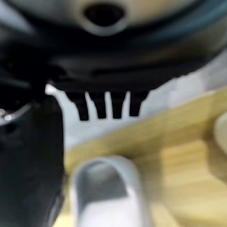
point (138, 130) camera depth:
291 mm
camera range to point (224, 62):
235 mm
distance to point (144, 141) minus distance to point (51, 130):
215 mm
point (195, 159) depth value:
205 mm
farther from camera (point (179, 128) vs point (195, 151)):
point (179, 128)
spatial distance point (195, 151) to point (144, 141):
96 mm
